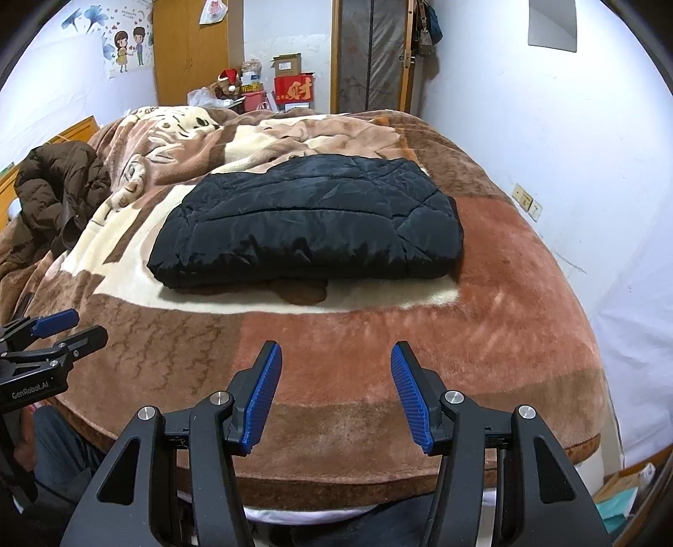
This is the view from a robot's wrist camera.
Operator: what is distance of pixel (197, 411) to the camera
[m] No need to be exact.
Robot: Roughly 0.07 m
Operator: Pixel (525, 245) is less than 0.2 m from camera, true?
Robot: No
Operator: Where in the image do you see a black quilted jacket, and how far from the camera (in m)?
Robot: (307, 227), 0.33 m
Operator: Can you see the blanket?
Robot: Yes
